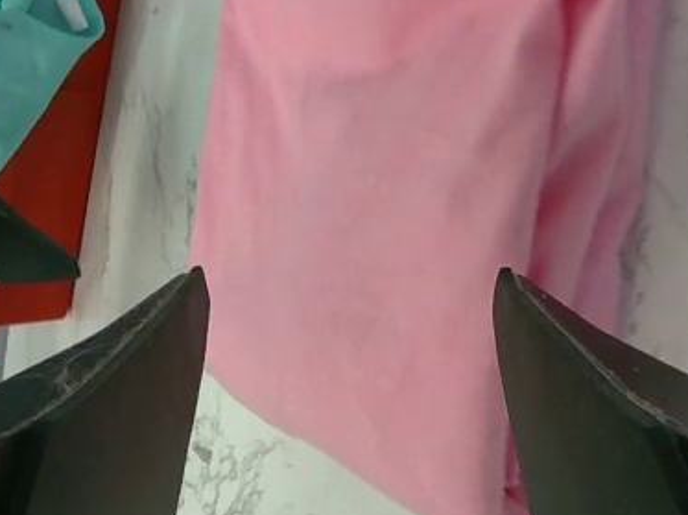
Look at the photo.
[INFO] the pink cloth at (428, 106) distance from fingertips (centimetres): 9
